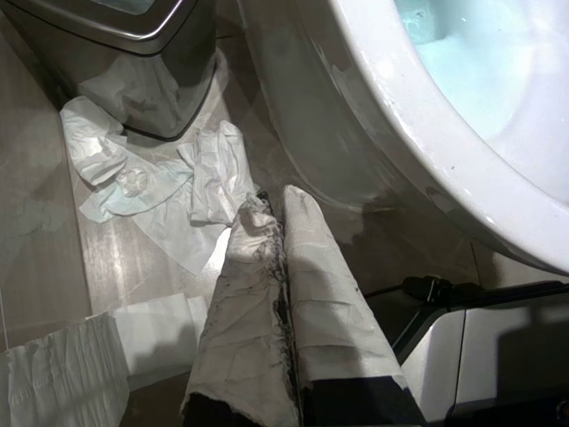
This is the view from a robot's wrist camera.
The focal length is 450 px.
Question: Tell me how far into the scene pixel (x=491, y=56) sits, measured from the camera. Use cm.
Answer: 53.3 centimetres

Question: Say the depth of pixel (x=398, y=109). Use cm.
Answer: 32.8 centimetres

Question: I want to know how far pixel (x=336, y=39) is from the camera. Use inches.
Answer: 13.5 inches

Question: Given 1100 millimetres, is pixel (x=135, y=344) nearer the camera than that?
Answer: Yes

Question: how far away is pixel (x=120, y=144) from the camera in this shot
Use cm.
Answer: 66.4 centimetres

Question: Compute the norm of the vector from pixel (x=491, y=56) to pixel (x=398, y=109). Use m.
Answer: 0.273 metres

